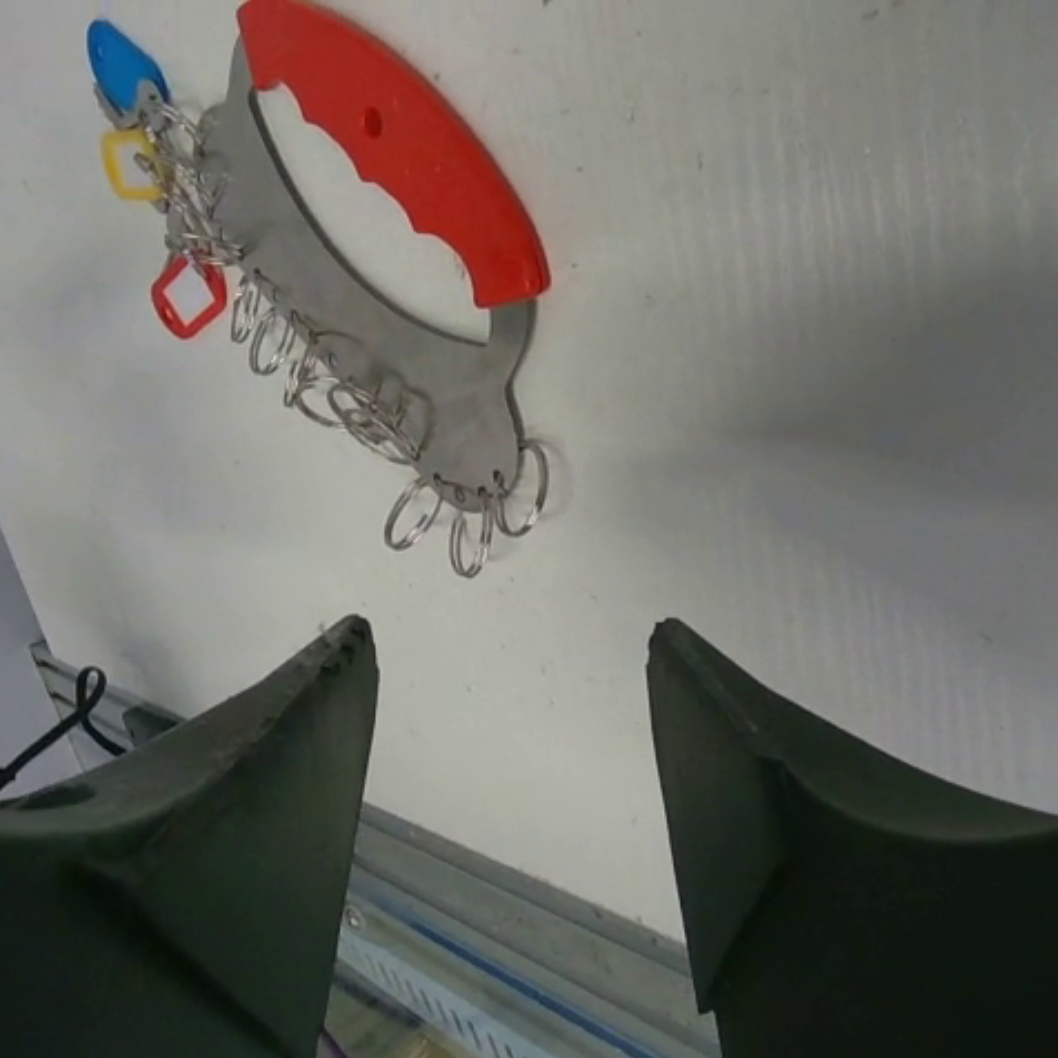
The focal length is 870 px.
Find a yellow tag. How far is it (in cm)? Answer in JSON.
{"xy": [134, 183], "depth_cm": 30.2}
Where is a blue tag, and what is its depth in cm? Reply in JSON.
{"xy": [121, 65], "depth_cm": 27.8}
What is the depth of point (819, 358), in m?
0.15
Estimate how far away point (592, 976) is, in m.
0.28
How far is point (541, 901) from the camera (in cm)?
28.4
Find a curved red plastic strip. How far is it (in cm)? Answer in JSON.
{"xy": [401, 134], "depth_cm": 19.8}
